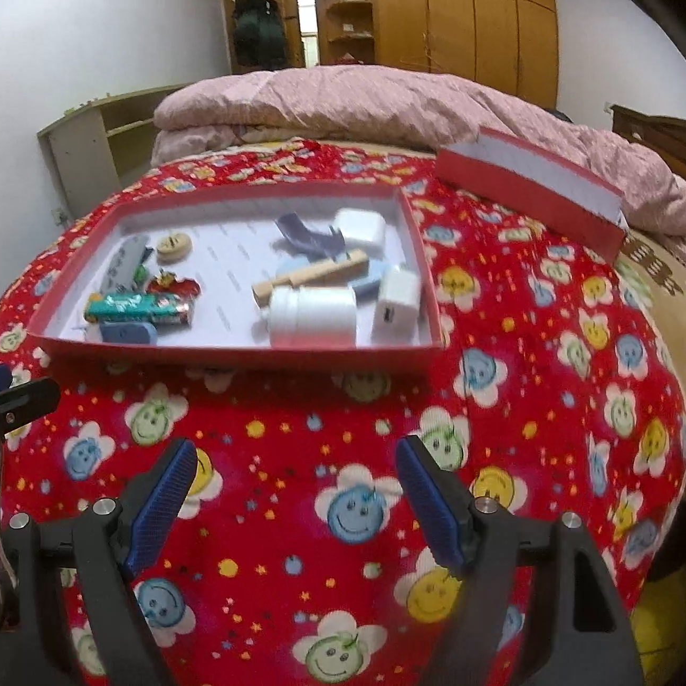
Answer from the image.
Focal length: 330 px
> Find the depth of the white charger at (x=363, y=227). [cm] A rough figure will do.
approximately 22 cm
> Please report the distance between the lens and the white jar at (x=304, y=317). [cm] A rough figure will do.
approximately 16 cm
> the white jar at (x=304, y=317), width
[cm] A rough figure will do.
approximately 4 cm
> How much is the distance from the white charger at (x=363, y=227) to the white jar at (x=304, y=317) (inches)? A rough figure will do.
approximately 4 in
